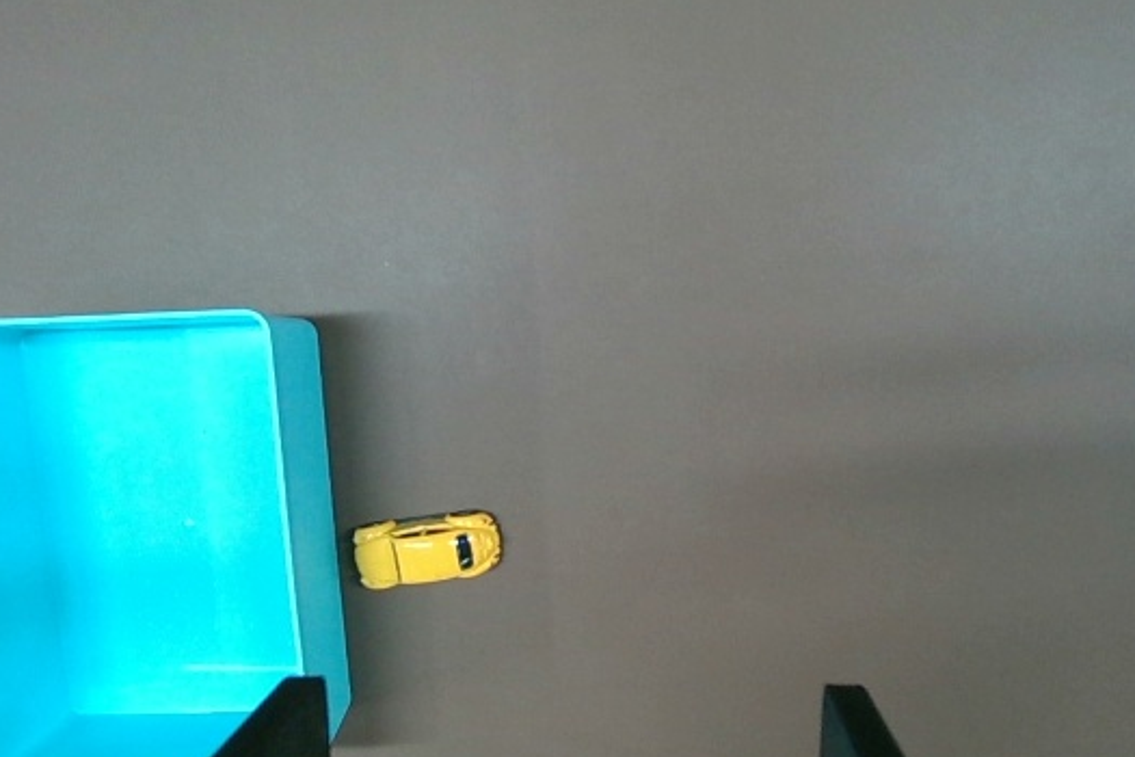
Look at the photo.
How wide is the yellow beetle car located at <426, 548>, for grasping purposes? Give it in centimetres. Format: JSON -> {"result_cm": 5}
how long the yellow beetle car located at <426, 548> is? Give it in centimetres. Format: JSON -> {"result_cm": 11}
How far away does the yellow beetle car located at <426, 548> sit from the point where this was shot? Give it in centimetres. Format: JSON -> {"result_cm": 60}
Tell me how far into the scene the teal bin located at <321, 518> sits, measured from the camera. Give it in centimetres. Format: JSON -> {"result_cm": 59}
